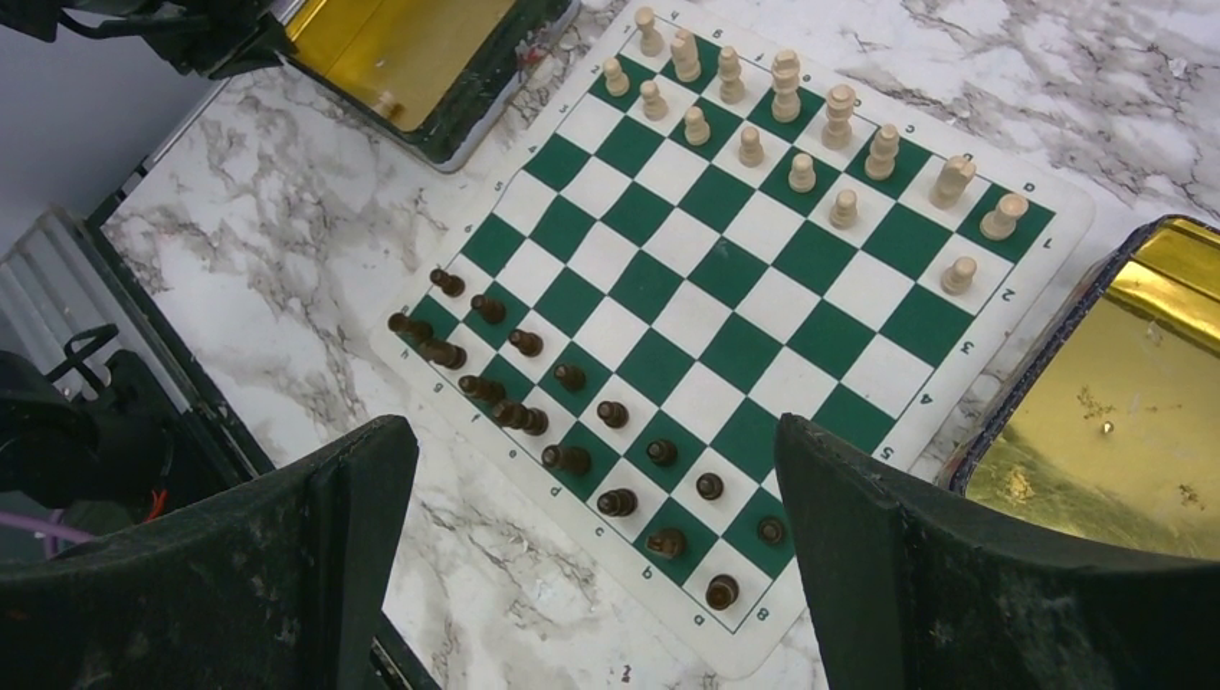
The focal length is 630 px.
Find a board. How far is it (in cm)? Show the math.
Location: (734, 315)
Edge pixels: (552, 516), (872, 89)
Size in the image = √((872 − 552)² + (516 − 89)²) = 534 px
Actual size ≈ 33.5 cm
Distance from the camera = focal length × actual size ÷ size in the image = 630 × 33.5 ÷ 534 = 39.5 cm
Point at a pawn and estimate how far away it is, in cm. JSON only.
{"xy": [802, 178], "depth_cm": 37.8}
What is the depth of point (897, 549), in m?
0.085
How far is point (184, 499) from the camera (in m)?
0.455
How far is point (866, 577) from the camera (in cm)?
9.6
